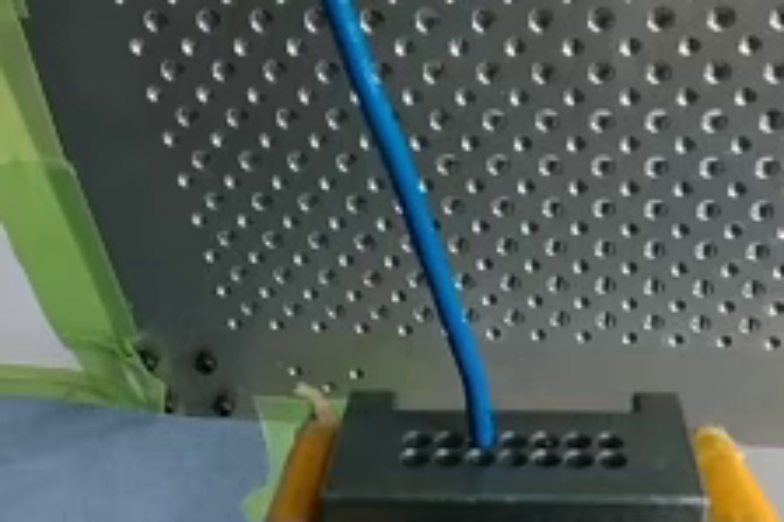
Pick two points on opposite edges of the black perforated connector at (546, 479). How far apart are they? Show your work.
Actual size: about 4.2 cm
Endpoints: (320, 479), (701, 479)
Size in pixels = 701 - 320 = 381 px
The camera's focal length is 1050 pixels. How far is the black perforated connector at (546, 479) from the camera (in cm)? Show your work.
Depth = focal length * actual size / size in pixels = 1050 * 4.2 / 381 = 11.6 cm
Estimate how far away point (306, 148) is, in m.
0.412
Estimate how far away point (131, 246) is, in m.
0.462
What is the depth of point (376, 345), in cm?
48.2
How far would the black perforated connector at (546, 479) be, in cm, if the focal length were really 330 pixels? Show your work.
Depth = focal length * actual size / size in pixels = 330 * 4.2 / 381 = 3.6 cm
